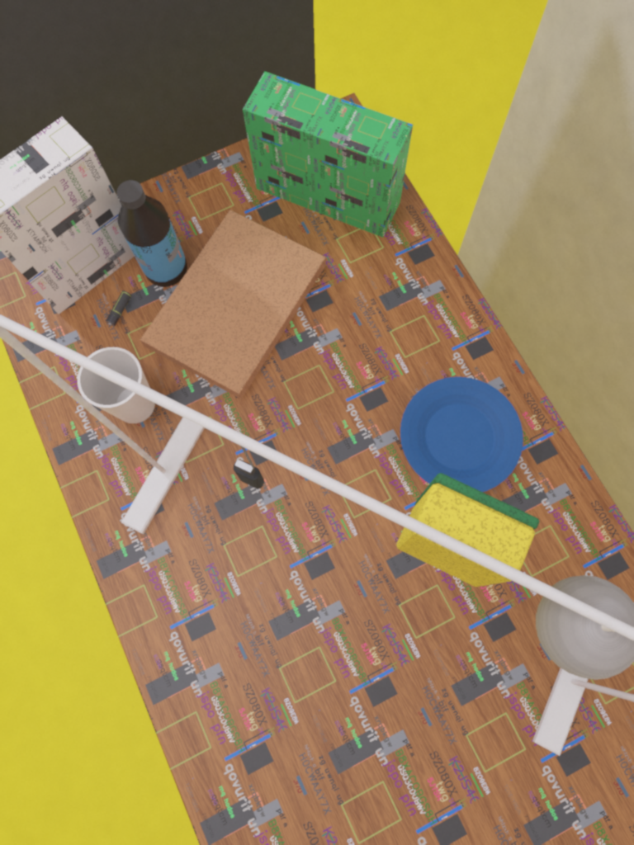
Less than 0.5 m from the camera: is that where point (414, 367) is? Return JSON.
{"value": false}

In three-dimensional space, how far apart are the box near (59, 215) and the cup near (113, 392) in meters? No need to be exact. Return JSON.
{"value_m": 0.22}

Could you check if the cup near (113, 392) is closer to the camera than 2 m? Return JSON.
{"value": true}

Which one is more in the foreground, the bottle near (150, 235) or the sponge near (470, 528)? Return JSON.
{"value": "sponge"}

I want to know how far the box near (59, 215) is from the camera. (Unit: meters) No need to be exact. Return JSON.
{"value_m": 0.78}

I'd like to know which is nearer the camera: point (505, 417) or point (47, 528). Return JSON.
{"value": "point (505, 417)"}

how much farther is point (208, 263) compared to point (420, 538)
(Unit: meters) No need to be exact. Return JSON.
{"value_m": 0.54}

